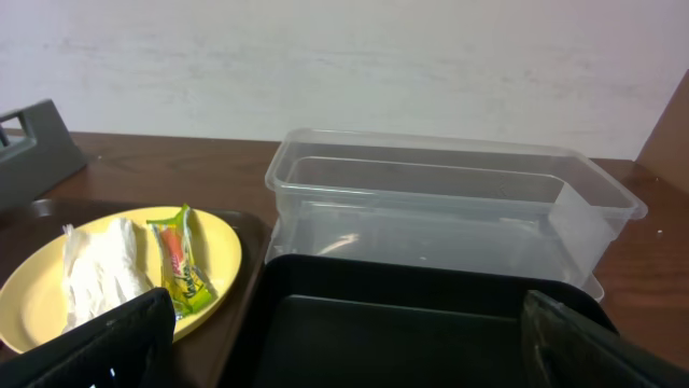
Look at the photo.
How far away is the plate at pixel (32, 300) from the hand's fingertips? Reply in plain English.
Straight-line range from the fingertips to the plate at pixel (32, 300): 12.6 in.
